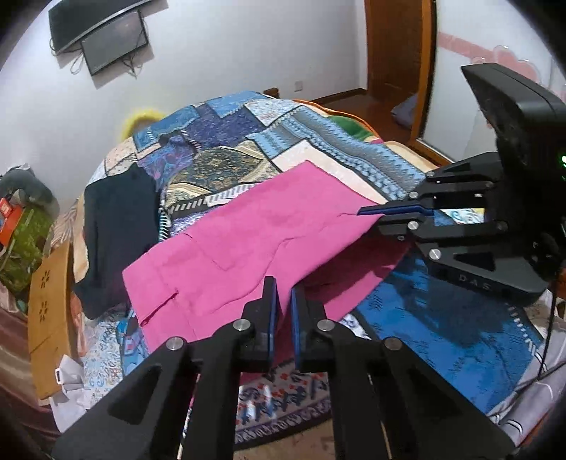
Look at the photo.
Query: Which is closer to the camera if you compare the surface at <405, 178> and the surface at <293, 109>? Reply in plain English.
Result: Of the surface at <293, 109> and the surface at <405, 178>, the one nearer the lens is the surface at <405, 178>.
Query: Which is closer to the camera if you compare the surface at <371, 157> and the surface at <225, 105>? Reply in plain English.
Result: Of the surface at <225, 105> and the surface at <371, 157>, the one nearer the lens is the surface at <371, 157>.
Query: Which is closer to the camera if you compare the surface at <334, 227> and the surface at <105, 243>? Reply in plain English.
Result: Of the surface at <105, 243> and the surface at <334, 227>, the one nearer the lens is the surface at <334, 227>.
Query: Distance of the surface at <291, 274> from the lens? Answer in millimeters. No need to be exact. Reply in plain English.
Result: The image puts the surface at <291, 274> at a depth of 122 mm.
